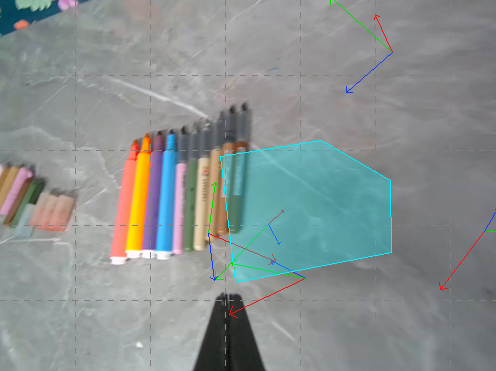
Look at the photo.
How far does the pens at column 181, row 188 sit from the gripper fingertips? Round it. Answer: roughly 6 inches
